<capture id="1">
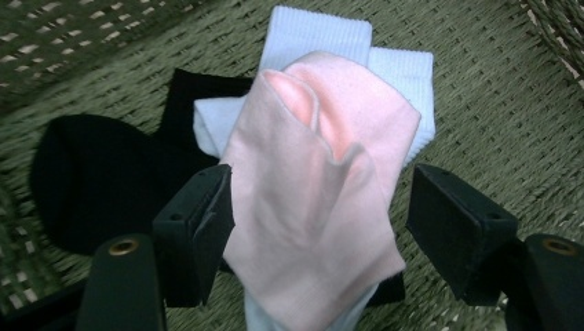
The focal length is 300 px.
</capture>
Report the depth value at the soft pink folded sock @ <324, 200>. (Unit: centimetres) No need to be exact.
roughly 15cm

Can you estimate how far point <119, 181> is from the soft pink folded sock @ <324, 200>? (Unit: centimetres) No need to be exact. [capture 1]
roughly 12cm

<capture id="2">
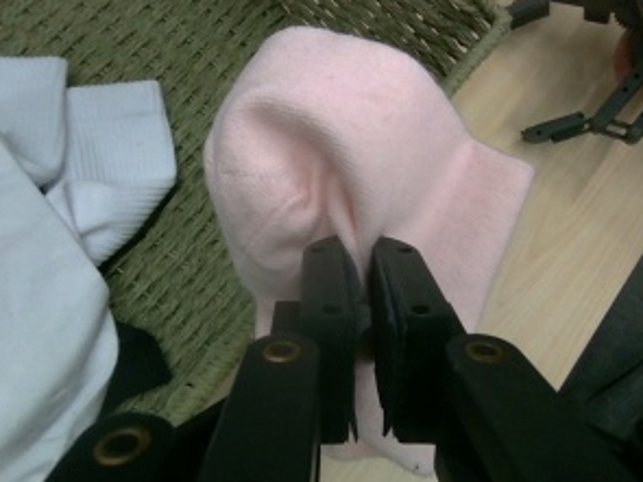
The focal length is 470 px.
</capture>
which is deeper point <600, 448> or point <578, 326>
point <578, 326>

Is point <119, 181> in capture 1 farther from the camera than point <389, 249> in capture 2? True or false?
true

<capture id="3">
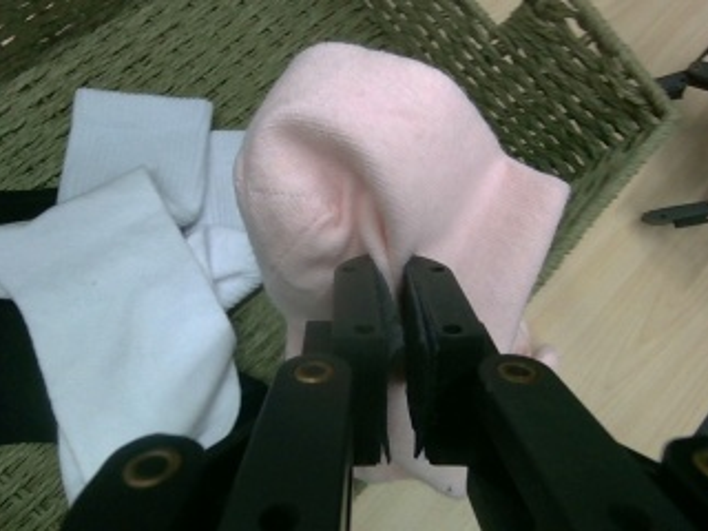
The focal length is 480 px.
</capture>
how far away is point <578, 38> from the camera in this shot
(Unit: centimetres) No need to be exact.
roughly 22cm

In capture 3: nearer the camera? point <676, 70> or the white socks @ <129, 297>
the white socks @ <129, 297>

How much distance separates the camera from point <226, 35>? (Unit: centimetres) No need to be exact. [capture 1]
roughly 21cm

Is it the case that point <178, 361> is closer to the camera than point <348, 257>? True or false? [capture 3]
false

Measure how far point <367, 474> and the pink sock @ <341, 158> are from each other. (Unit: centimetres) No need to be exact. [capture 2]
roughly 24cm

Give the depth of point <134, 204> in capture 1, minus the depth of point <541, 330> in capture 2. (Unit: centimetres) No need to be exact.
-16cm

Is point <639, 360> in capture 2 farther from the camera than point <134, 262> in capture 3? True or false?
true

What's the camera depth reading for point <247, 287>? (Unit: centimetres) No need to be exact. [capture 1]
roughly 15cm

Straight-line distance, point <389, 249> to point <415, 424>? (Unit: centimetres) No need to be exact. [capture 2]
roughly 4cm

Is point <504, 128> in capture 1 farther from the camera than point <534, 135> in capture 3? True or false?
false

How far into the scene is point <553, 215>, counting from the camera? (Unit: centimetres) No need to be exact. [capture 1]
roughly 18cm

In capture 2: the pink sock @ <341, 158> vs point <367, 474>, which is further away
point <367, 474>

